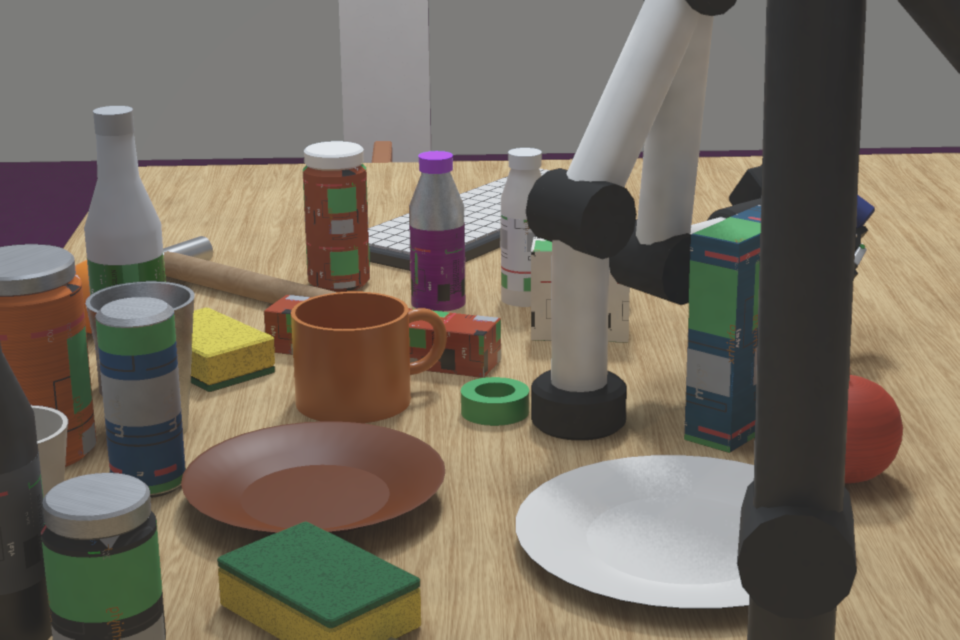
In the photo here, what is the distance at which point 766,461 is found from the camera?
2.693 feet

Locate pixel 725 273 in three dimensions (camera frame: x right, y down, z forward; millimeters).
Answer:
(175, -33, 1209)

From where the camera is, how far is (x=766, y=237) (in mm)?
788

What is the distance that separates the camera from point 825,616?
0.843 metres

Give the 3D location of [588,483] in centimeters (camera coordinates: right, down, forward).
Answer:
(7.6, 11.4, 117.7)

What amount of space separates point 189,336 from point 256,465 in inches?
4.70

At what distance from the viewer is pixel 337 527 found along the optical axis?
112.6cm

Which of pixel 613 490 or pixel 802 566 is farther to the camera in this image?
pixel 613 490

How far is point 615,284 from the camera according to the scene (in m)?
1.454

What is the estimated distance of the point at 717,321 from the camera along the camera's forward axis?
1.224m

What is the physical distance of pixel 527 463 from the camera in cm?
123.7

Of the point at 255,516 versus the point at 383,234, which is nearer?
the point at 255,516

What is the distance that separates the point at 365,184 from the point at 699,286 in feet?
1.513

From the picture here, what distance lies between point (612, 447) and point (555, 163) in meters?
0.845

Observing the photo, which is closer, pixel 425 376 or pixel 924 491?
pixel 924 491

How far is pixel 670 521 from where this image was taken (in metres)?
1.137

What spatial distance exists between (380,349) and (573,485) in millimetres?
209
